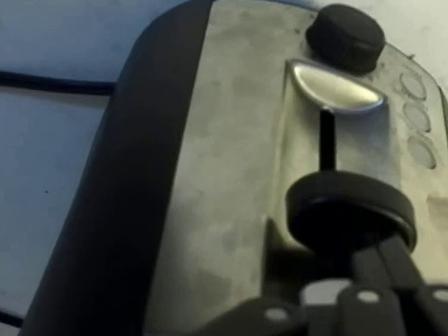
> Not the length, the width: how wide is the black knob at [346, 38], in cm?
2.7 cm, roughly.
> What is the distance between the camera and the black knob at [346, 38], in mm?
Somewhere near 234 mm.
